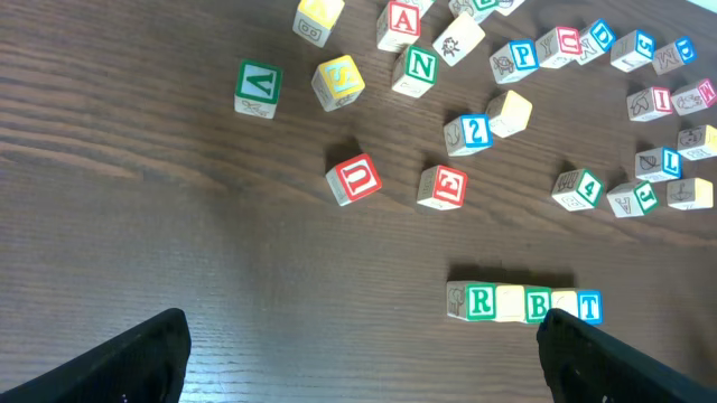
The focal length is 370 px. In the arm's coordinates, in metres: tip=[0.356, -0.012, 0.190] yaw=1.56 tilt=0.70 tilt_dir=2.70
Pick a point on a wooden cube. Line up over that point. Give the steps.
Wooden cube: pixel (352, 177)
Spot straight below the gripper: (272, 286)
Offset right in the image ≈ 0.052 m
Offset up in the image ≈ 0.084 m
Image right, in the arm's axes = (cos(yaw), sin(yaw)) = (cos(1.56), sin(1.56)) = (0.011, 1.000)
Image up, in the arm's axes = (-sin(yaw), cos(yaw)) = (-1.000, 0.011)
Move = offset right × image right + offset up × image up = 0.052 × (0.011, 1.000) + 0.084 × (-1.000, 0.011) = (-0.083, 0.053) m
Target = tip + move = (0.356, -0.012) + (-0.083, 0.053) = (0.273, 0.041) m
Distance to move = √((-0.083)² + 0.053²) = 0.098 m
Lined up to begin with (within 0.02 m)? 0.098 ≥ 0.02, so no
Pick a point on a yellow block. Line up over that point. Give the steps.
Yellow block: pixel (342, 78)
Spot straight below the gripper: (272, 286)
Offset right in the image ≈ 0.042 m
Offset up in the image ≈ 0.161 m
Image right, in the arm's axes = (cos(yaw), sin(yaw)) = (cos(1.56), sin(1.56)) = (0.011, 1.000)
Image up, in the arm's axes = (-sin(yaw), cos(yaw)) = (-1.000, 0.011)
Move = offset right × image right + offset up × image up = 0.042 × (0.011, 1.000) + 0.161 × (-1.000, 0.011) = (-0.161, 0.044) m
Target = tip + move = (0.356, -0.012) + (-0.161, 0.044) = (0.195, 0.032) m
Distance to move = √((-0.161)² + 0.044²) = 0.167 m
Lined up to begin with (within 0.02 m)? 0.167 ≥ 0.02, so no
